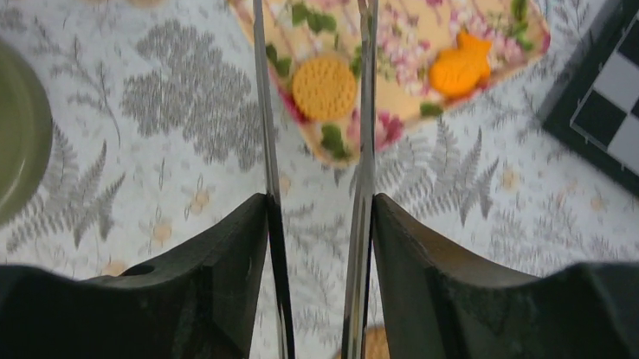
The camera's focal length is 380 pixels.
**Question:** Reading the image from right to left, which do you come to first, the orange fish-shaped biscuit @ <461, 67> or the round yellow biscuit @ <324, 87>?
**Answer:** the orange fish-shaped biscuit

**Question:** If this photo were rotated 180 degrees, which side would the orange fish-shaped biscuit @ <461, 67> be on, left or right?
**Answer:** left

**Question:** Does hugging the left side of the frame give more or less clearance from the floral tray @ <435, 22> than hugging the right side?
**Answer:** more

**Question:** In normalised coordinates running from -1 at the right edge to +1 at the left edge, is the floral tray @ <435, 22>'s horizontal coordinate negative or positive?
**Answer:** negative

